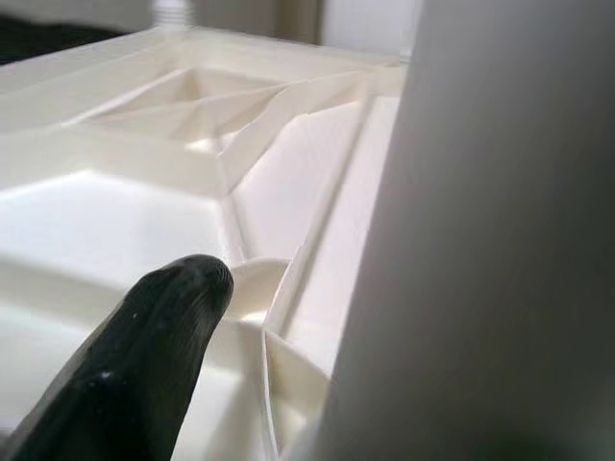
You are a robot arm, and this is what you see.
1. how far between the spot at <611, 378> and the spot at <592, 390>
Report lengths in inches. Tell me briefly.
Approximately 1.8 inches.
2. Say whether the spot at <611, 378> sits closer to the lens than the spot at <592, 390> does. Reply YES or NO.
YES.
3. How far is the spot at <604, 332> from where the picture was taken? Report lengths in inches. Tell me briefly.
About 3.2 inches from the camera.
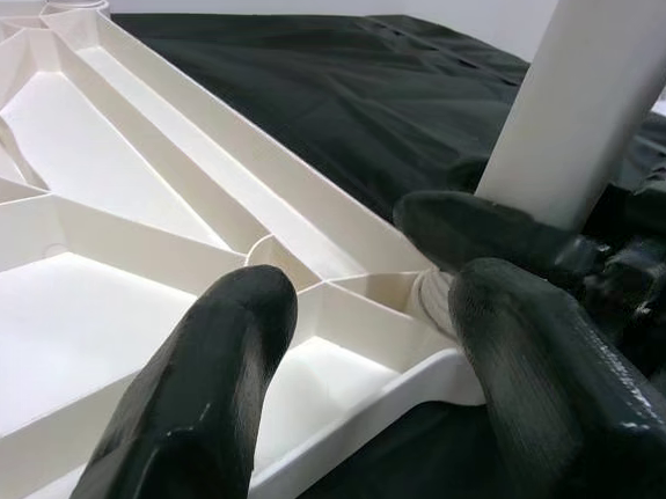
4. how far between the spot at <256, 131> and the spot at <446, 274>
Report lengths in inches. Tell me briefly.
Approximately 6.0 inches.
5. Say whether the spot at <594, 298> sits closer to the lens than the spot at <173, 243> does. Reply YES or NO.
YES.
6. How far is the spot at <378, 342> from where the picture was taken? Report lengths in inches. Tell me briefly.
About 7.0 inches from the camera.
